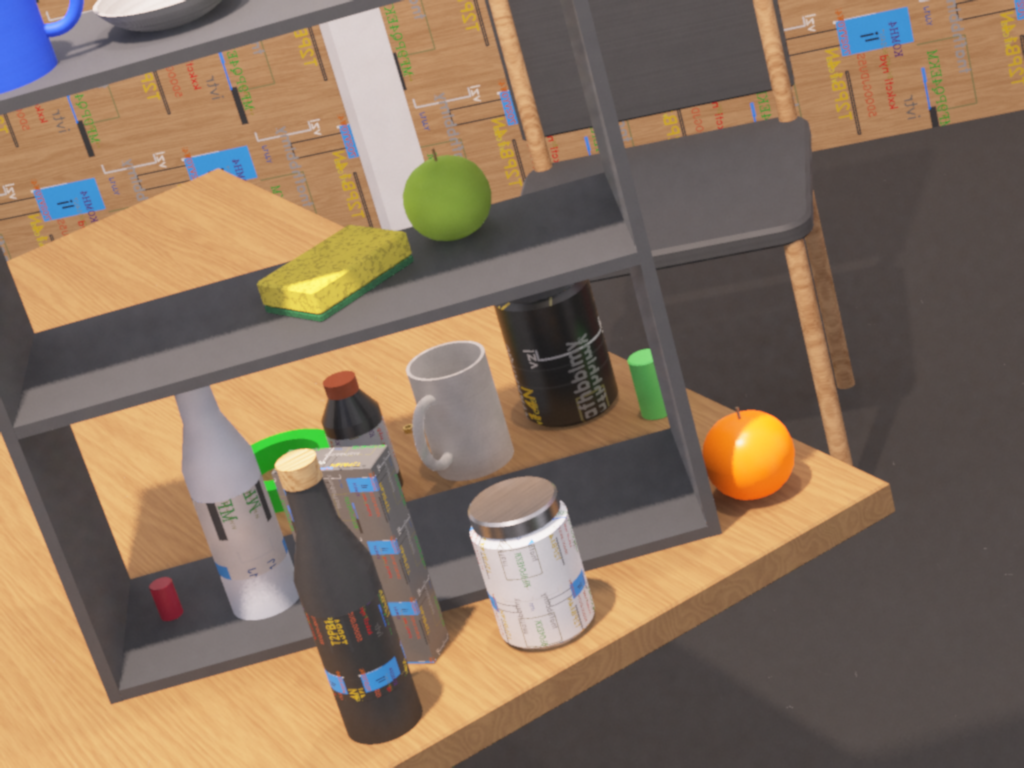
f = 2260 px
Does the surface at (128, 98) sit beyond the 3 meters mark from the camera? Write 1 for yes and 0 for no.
1
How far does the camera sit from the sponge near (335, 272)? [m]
About 1.77 meters from the camera.
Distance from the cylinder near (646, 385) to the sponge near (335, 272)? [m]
About 0.37 meters apart.
